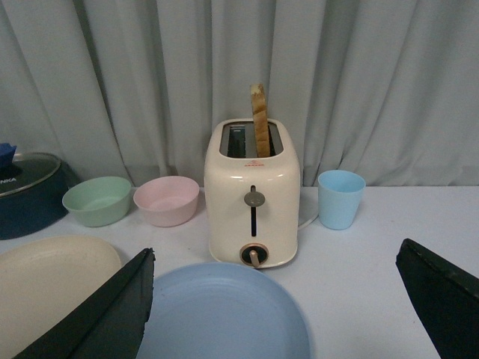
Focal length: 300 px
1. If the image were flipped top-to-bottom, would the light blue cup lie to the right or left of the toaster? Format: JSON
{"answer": "right"}
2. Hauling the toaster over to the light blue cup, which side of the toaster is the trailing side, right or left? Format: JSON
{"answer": "left"}
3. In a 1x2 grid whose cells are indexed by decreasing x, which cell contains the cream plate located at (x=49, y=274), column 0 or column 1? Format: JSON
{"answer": "column 1"}
